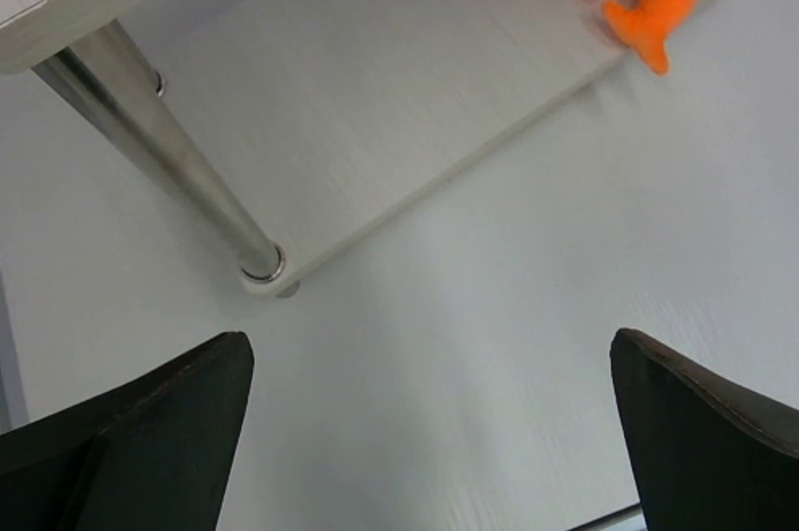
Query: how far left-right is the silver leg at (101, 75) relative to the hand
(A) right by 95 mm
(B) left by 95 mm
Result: (B)
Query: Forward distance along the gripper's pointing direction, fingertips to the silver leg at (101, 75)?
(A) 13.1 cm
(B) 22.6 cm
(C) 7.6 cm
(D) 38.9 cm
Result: (C)
